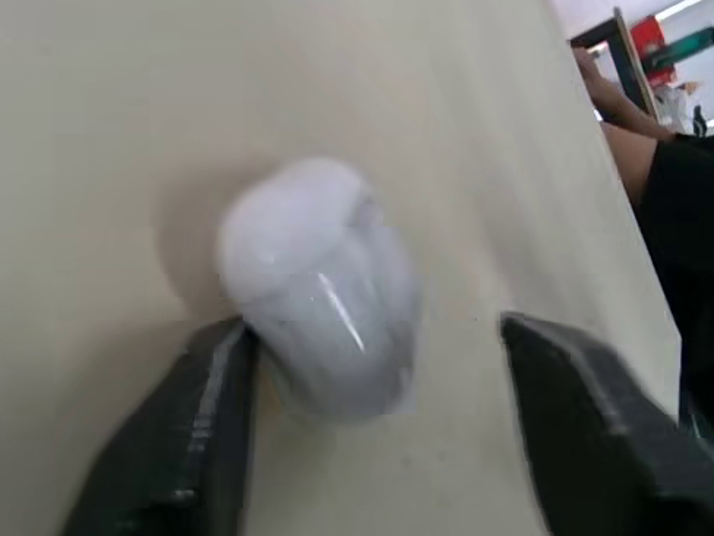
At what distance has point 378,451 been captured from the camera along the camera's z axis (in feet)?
0.387

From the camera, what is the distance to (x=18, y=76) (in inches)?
3.39

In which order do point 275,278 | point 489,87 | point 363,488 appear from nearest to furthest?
point 275,278 → point 363,488 → point 489,87

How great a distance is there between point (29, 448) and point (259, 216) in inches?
1.80

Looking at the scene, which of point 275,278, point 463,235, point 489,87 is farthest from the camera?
point 489,87

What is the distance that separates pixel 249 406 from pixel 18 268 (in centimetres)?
3.9

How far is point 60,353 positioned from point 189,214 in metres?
0.033

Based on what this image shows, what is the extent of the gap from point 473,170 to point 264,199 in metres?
0.151

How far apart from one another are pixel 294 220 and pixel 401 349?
0.027 m

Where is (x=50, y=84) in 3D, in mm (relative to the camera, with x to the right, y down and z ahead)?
(-48, -29, 90)

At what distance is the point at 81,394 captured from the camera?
0.247 feet

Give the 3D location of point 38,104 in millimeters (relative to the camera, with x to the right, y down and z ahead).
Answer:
(-49, -25, 87)

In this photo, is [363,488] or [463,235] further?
[463,235]

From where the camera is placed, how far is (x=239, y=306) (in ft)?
0.301

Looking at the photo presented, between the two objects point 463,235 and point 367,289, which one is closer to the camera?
point 367,289

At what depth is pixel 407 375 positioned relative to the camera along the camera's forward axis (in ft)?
0.324

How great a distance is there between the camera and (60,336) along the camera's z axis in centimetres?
7.6

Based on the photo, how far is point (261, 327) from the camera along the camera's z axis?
3.58 inches

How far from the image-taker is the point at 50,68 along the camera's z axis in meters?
0.091

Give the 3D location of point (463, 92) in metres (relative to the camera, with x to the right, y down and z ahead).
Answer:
(0.045, -0.074, 0.251)

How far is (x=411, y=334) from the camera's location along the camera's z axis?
0.322ft

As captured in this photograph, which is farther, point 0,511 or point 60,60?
point 60,60
